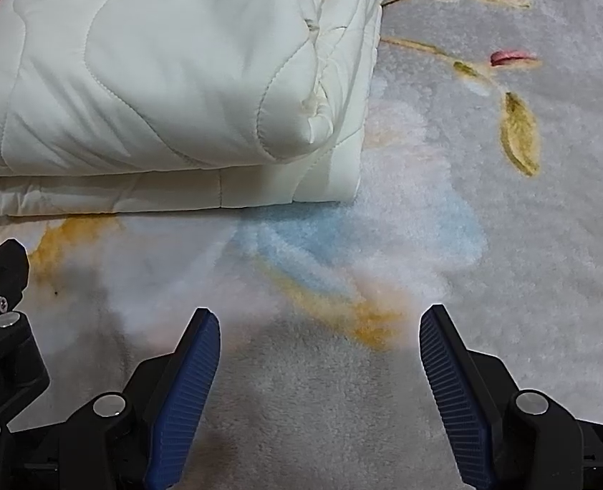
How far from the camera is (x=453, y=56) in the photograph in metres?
0.285

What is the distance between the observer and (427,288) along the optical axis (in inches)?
8.29

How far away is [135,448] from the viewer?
2.82 inches

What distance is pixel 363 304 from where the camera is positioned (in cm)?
21.0

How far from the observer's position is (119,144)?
0.534ft

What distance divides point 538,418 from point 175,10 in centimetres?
18.2

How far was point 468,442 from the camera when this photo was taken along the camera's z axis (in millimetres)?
79

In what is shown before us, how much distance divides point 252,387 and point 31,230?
6.81 inches

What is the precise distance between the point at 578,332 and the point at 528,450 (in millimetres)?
157

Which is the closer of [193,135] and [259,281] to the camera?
[193,135]

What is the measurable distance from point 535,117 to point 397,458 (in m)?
0.224

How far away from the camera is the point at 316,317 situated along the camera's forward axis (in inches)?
8.25

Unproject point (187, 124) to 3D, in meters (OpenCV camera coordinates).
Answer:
(-0.041, -0.042, 0.150)

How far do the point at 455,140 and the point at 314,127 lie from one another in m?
0.136

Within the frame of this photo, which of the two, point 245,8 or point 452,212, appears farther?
point 452,212

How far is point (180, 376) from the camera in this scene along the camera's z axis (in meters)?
0.090

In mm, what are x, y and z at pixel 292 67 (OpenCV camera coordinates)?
(-3, -59, 141)

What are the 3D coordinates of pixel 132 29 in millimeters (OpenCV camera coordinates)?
(-70, -87, 157)

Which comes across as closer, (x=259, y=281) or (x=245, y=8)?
(x=245, y=8)

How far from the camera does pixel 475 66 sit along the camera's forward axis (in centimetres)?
28.0

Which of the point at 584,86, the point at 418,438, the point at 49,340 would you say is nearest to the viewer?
the point at 418,438

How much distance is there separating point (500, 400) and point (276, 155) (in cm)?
11.2

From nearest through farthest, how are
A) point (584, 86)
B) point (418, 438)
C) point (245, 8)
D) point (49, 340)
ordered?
point (245, 8) < point (418, 438) < point (49, 340) < point (584, 86)
